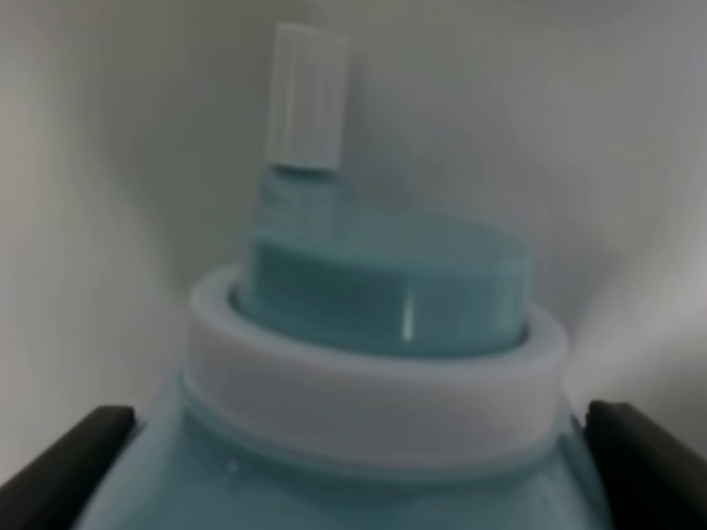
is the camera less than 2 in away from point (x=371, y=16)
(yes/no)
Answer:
no
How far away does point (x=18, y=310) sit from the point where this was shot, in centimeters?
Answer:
Approximately 15.7 cm.
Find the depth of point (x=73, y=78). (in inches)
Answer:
5.5 in, roughly.
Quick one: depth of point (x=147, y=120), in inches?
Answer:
5.6 in from the camera.
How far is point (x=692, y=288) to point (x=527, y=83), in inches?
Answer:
Roughly 1.9 in.
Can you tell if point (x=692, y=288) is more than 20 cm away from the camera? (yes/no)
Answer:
no
